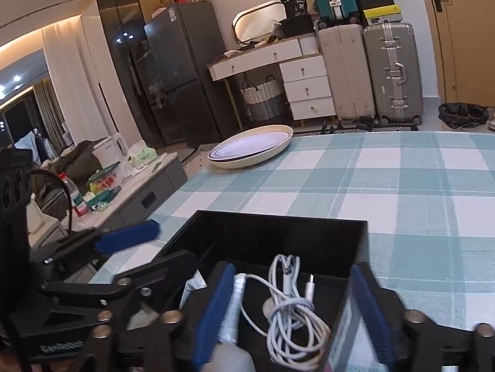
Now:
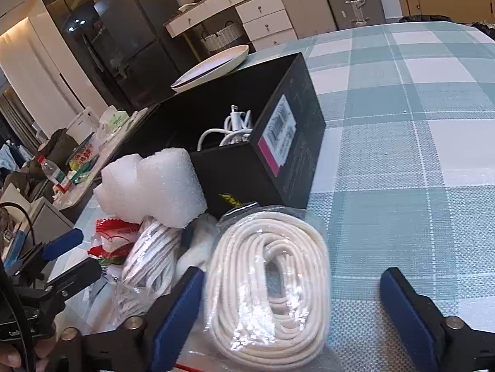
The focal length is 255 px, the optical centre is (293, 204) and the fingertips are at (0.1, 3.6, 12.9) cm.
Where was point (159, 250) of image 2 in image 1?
out of view
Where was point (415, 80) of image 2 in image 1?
[460, 229]
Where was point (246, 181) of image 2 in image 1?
out of view
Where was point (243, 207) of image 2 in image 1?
out of view
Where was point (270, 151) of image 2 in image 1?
[330, 365]
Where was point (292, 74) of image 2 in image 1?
[358, 258]
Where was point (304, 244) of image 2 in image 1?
out of view
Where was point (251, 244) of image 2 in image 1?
out of view
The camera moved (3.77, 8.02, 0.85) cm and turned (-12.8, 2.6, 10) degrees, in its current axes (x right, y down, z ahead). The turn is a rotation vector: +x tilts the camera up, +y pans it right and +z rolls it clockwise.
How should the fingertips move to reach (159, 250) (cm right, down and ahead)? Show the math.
In image 1: out of view, so can't triangulate
Depth ≈ 12.2 cm
Right of the camera ≈ -7.2 cm
Down from the camera ≈ 2.4 cm
From the fingertips = (right, down, depth) − fingertips = (-7.2, 2.4, 12.2) − (0.1, 3.6, 12.9) = (-7.3, -1.2, -0.7) cm
Would closing now pinch that exact spot? no
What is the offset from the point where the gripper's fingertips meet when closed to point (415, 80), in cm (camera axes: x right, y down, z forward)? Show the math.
In image 1: (460, 229)
Lens distortion: too large to triangulate
Depth ≈ 23.1 cm
Right of the camera ≈ 13.4 cm
Down from the camera ≈ -13.5 cm
From the fingertips = (right, down, depth) − fingertips = (13.4, -13.5, 23.1) − (0.1, 3.6, 12.9) = (13.3, -17.1, 10.2) cm
Would closing now pinch that exact spot? no
